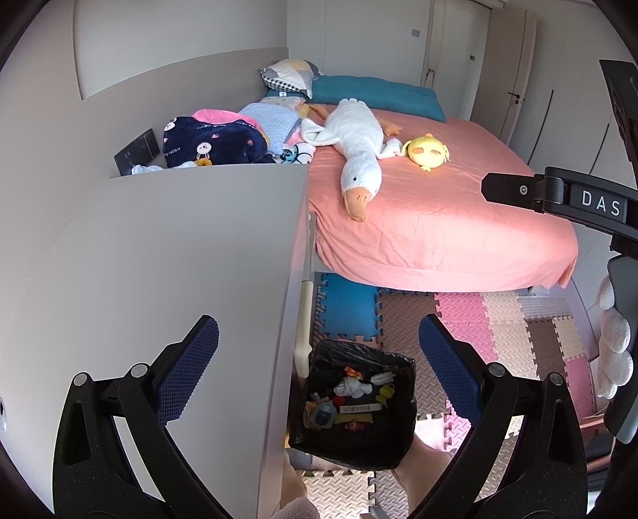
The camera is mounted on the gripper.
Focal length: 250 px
> What's the depth to the black-lined trash bin at x=401, y=431? I need it in centimetres.
Around 56.9 centimeters.
> Does the camera see the spot at x=221, y=440 from a shorter distance than the white cabinet at x=168, y=256? Return a boolean.
True
> What's the range from the camera to the spot at x=197, y=220? I need it in centimetres.
Around 29.2 centimeters.
> I want to know how far the white cabinet at x=168, y=256 is from the black-lined trash bin at x=401, y=431. I need it in centimetres.
Around 74.8 centimeters.
> What's the camera depth reading for the spot at x=227, y=215? I need it in centimetres.
Around 30.0 centimeters.
> Depth-wise, the spot at x=353, y=310 or the spot at x=401, y=113: which comes first?
The spot at x=353, y=310.
